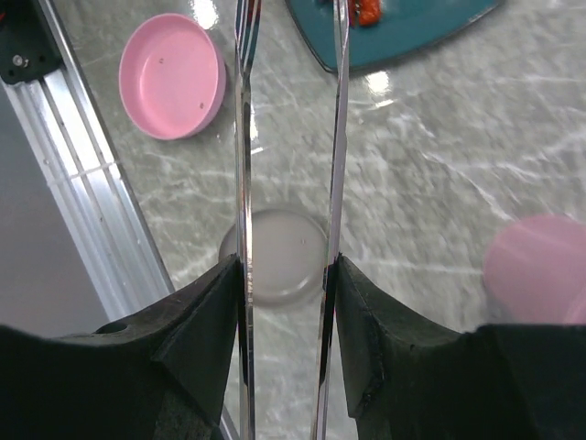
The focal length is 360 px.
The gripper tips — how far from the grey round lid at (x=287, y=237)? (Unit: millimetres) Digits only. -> 231
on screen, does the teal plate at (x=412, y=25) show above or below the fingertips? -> above
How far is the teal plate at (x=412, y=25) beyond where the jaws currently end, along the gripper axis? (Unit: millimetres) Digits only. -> 243
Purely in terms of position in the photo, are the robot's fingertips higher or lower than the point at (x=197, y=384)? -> higher
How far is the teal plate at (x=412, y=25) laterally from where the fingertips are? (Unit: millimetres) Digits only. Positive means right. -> 100
